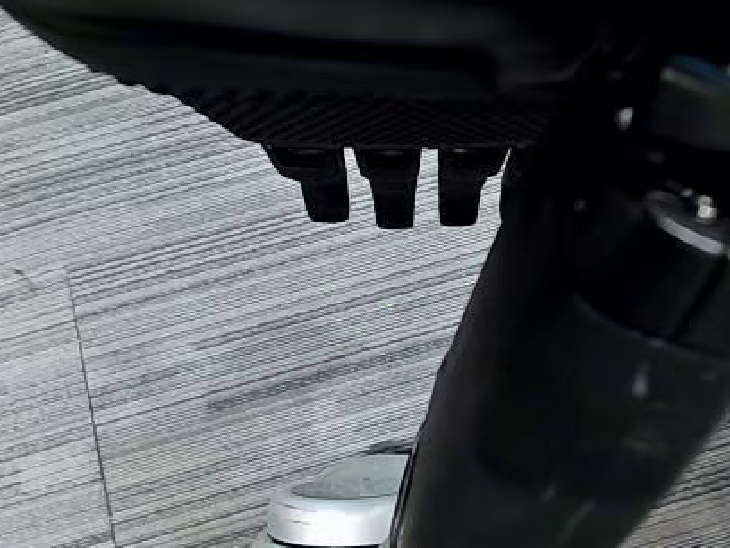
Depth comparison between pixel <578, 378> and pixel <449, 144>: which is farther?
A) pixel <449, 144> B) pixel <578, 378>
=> A
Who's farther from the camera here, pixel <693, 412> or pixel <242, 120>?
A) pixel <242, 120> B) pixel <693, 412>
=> A
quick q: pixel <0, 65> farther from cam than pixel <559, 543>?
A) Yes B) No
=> A
